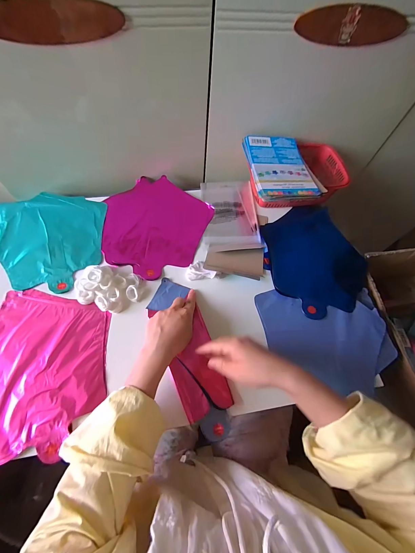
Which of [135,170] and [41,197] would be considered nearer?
[41,197]

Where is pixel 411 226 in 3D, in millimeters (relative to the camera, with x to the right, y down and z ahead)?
(910, -222, 1067)

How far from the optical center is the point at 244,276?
476mm

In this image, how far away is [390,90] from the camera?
0.531 m

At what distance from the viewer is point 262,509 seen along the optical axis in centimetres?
24.9

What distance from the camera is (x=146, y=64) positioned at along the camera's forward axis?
0.594m

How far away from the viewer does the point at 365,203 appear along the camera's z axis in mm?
1168

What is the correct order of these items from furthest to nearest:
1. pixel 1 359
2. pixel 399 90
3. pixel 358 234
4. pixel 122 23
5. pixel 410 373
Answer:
pixel 358 234
pixel 399 90
pixel 410 373
pixel 1 359
pixel 122 23

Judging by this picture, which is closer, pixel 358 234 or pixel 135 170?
pixel 135 170

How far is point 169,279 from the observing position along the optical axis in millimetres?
467

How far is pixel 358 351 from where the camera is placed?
432 millimetres

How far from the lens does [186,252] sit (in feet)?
1.639

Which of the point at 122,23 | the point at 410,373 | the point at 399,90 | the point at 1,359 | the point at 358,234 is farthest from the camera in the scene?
the point at 358,234

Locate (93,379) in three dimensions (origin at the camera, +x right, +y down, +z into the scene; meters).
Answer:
(-0.182, 0.164, 0.381)

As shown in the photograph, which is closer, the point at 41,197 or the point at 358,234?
the point at 41,197

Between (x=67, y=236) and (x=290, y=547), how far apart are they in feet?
1.852

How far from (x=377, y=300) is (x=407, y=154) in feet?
2.650

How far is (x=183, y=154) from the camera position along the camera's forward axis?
0.682 metres

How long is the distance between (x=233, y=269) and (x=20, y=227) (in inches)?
18.17

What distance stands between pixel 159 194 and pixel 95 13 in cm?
29.1

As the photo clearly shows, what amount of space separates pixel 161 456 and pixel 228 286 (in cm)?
33.9

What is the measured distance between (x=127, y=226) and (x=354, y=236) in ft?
4.080

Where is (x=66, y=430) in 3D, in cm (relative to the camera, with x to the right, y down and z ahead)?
(-20.6, 22.5, 34.8)
